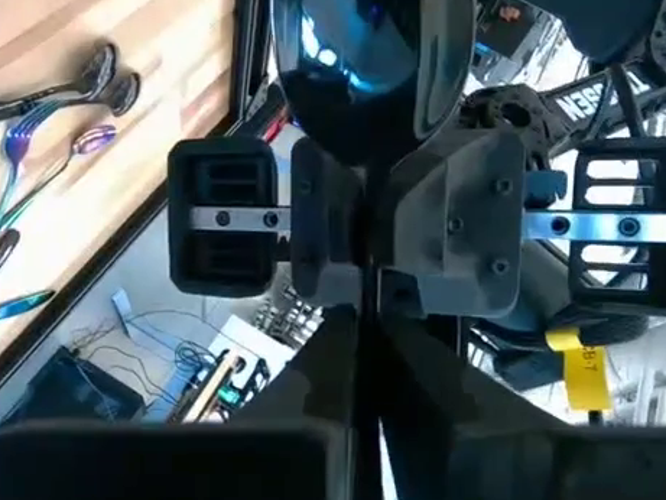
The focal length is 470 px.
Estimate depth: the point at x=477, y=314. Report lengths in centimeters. 14.7
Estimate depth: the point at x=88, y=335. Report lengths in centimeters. 250.8
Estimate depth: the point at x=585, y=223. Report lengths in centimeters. 16.0
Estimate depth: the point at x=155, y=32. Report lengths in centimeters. 44.8
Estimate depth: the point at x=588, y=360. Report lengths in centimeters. 23.4
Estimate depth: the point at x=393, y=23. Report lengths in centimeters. 9.1
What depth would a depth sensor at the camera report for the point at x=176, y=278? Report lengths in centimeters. 18.7
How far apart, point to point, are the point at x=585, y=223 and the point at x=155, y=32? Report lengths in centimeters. 43.5
